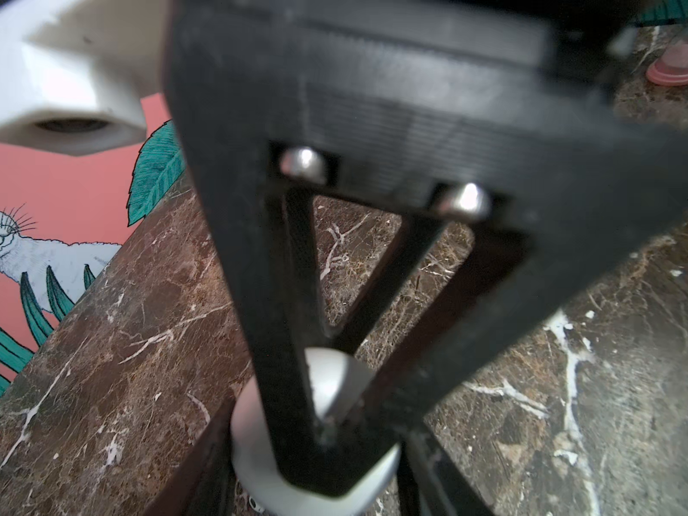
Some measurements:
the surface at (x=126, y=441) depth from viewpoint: 30.0 cm
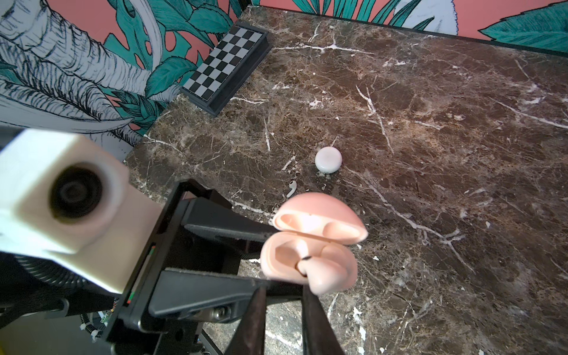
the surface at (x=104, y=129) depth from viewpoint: 52.6 cm
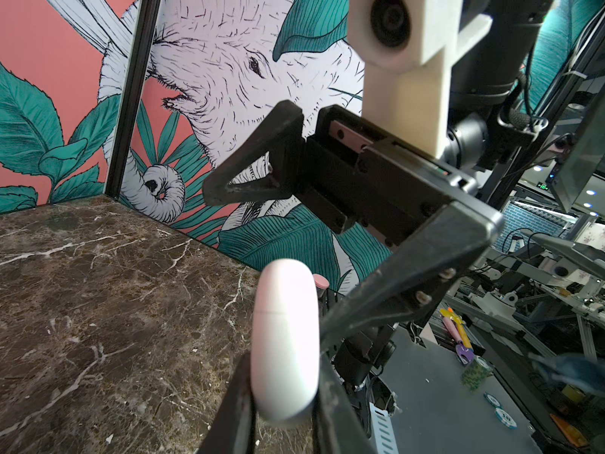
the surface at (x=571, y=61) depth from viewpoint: 62.2 cm
